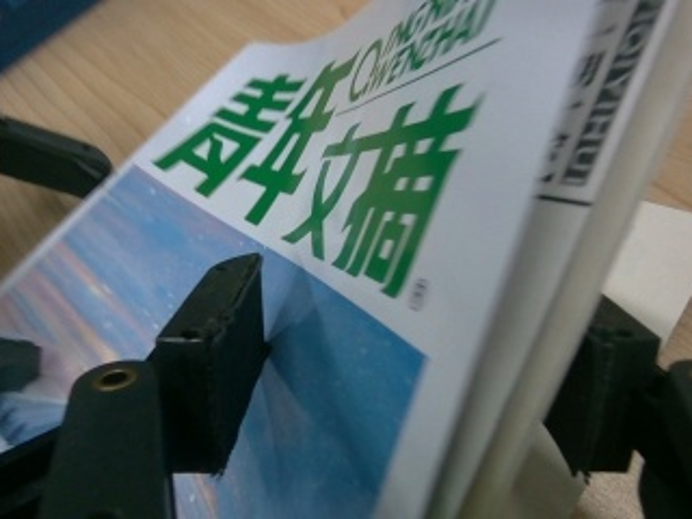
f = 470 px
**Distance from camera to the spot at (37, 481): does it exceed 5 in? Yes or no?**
no

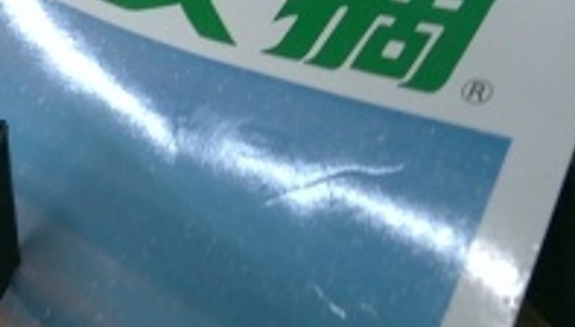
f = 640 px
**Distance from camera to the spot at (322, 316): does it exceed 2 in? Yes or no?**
yes

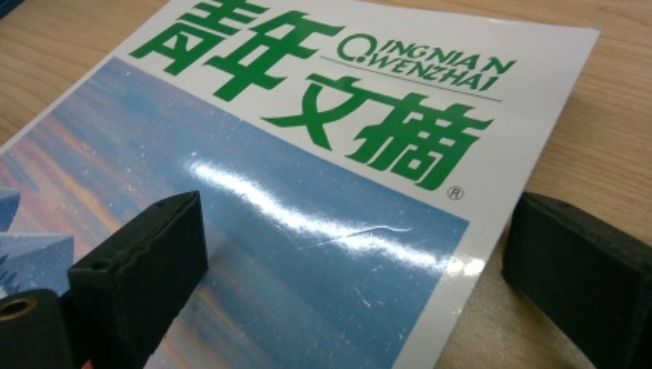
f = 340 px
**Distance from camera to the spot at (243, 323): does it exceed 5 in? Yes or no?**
no

